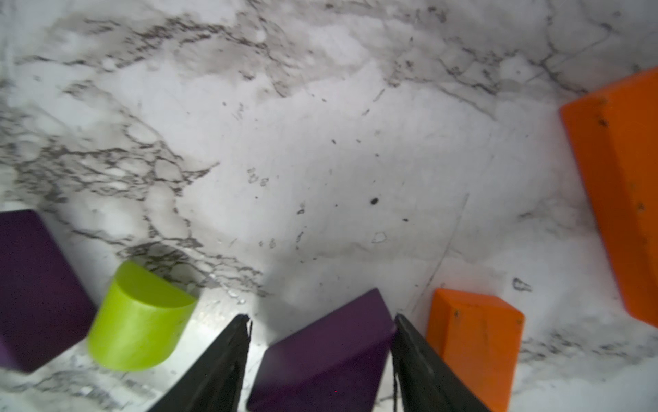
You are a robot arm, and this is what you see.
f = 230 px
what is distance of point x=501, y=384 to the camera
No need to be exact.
88 mm.
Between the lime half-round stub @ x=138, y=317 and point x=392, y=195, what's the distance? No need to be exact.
110 mm.
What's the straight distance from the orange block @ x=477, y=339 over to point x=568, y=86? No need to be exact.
101 mm.
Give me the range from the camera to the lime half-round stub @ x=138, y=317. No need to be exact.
89 mm.
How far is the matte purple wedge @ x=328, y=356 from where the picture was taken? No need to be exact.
83 mm.
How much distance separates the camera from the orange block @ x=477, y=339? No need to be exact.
87 mm.
